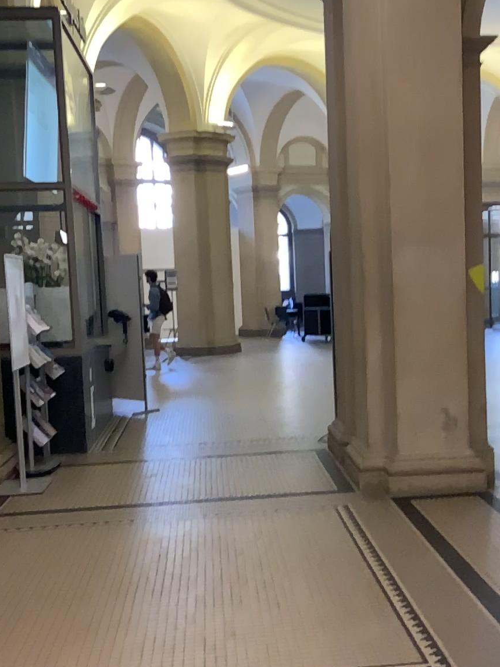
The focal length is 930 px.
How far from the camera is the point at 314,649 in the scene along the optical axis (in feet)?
12.3

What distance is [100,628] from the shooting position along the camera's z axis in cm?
414

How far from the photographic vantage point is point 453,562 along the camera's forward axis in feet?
15.4

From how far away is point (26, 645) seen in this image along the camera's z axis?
4.00 metres

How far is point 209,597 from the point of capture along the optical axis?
4.46 meters

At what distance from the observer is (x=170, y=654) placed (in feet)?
12.5
